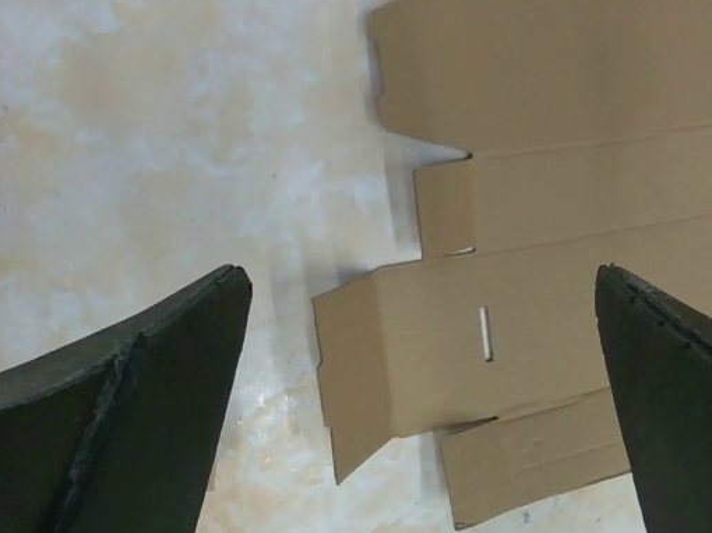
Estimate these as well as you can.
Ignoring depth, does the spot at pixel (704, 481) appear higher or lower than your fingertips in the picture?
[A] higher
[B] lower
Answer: B
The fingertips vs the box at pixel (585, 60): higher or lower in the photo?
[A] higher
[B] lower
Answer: B
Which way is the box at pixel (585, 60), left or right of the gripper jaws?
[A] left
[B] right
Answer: B
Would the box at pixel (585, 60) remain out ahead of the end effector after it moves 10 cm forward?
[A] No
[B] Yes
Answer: B
